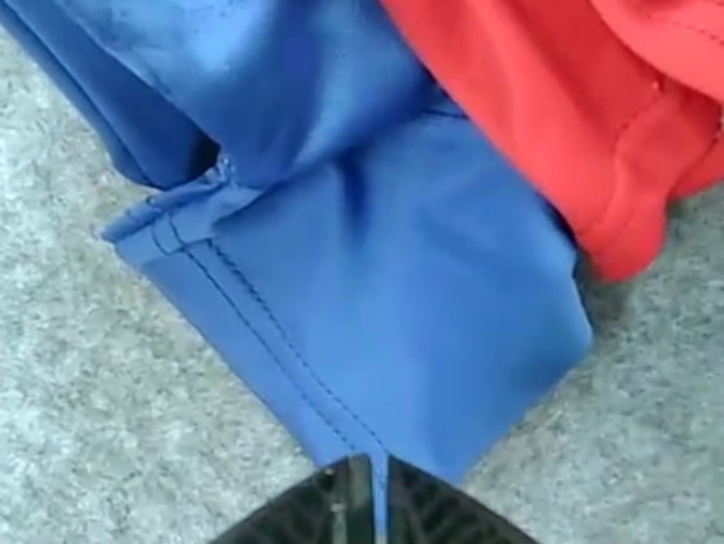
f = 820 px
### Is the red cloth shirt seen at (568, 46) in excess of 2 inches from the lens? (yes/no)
Yes

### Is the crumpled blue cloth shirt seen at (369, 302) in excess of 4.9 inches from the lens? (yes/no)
Yes

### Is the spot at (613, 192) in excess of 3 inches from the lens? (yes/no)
Yes

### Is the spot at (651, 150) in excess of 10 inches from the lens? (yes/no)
No

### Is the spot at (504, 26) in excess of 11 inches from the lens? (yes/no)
No

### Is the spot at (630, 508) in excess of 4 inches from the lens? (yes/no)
Yes

